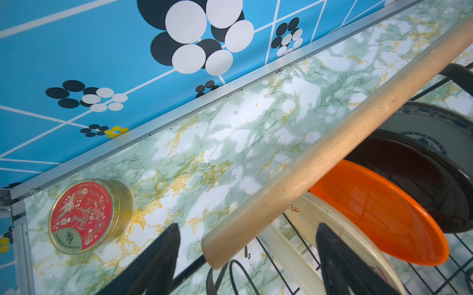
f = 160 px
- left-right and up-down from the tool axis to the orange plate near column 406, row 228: 0.160m right, then 0.063m down
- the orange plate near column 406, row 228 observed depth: 0.165m
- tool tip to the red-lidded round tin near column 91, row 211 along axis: 0.115m
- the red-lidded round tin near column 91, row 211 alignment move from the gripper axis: 0.231m left, then 0.116m down
